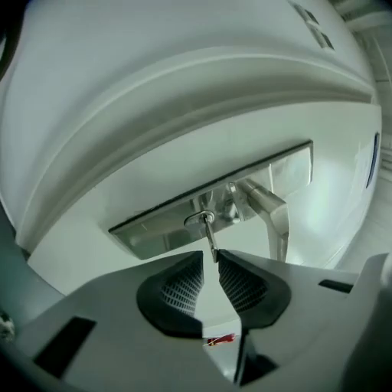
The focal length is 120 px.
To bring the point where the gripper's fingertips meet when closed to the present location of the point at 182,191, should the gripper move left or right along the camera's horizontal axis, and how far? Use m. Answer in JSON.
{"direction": "left", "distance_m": 0.036}

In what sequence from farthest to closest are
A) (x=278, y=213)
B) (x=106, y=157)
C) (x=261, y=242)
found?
(x=261, y=242), (x=106, y=157), (x=278, y=213)

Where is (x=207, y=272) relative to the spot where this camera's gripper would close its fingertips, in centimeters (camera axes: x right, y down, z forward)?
(-0.1, 10.5, 10.2)

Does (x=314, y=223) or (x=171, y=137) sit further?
(x=314, y=223)

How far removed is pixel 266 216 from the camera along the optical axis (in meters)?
0.09

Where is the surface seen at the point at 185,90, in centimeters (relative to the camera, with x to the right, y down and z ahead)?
(-1.5, -12.4, 10.7)

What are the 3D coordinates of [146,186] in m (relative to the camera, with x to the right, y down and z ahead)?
(-0.056, -0.011, 0.127)

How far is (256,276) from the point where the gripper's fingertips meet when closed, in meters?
0.06

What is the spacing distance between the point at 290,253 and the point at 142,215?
352 mm

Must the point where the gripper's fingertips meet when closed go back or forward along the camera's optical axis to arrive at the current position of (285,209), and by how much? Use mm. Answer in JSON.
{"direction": "back", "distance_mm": 20}

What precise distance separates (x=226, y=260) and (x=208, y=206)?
0.06 meters

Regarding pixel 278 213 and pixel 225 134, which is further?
pixel 225 134

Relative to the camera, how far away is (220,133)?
11.2cm

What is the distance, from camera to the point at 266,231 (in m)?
0.18

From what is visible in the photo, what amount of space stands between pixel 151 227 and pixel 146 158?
82 mm

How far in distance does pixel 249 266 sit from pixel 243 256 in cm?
2.2

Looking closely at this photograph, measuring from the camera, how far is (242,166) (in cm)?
12.7

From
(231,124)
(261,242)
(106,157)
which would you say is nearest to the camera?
(231,124)

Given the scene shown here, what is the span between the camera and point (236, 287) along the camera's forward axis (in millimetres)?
76

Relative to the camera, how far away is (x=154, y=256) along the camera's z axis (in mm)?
161

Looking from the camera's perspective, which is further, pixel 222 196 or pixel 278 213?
pixel 222 196

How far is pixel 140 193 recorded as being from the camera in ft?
0.42

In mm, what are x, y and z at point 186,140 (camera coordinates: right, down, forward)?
(-11, -58, 113)

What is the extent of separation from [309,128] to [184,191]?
0.682 feet

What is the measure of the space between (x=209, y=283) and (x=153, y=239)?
0.618ft

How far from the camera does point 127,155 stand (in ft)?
0.42

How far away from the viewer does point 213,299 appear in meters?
0.28
